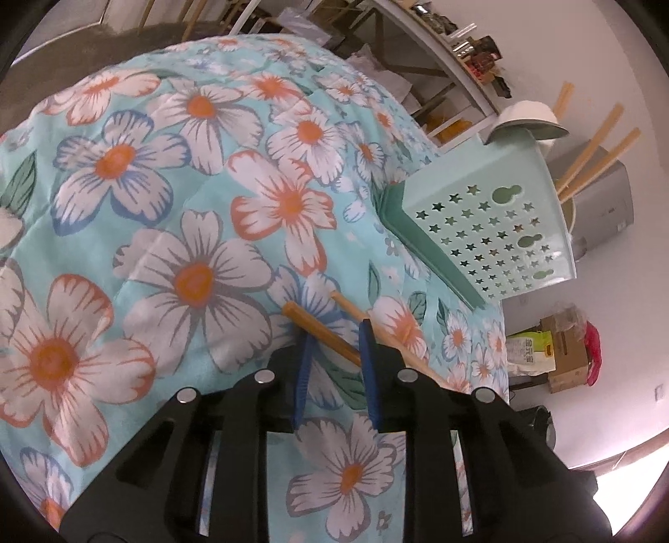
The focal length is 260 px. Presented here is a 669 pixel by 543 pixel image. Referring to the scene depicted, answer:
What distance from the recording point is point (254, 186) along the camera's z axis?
0.120 m

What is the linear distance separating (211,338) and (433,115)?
1969 millimetres

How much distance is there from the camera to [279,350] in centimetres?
9.3

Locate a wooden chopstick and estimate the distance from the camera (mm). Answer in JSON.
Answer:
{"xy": [317, 329], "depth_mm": 109}

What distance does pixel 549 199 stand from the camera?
14.0 centimetres

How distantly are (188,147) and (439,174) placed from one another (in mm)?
175

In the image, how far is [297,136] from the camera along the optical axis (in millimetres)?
145

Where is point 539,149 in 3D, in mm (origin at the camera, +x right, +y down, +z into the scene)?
(133, -76, 116)

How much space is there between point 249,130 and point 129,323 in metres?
0.113

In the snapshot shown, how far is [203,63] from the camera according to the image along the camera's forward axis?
5.06 inches

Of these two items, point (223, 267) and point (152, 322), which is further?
point (223, 267)

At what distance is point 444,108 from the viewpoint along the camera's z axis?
163.6 cm

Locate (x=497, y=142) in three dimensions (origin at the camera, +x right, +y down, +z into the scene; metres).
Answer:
(0.112, -0.086, 0.138)

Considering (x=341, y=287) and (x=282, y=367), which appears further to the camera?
(x=341, y=287)

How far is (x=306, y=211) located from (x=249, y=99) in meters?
0.083

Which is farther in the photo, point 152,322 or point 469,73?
point 469,73

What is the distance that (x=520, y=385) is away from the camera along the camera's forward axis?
130.9 centimetres

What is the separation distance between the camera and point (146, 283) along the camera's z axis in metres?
0.072
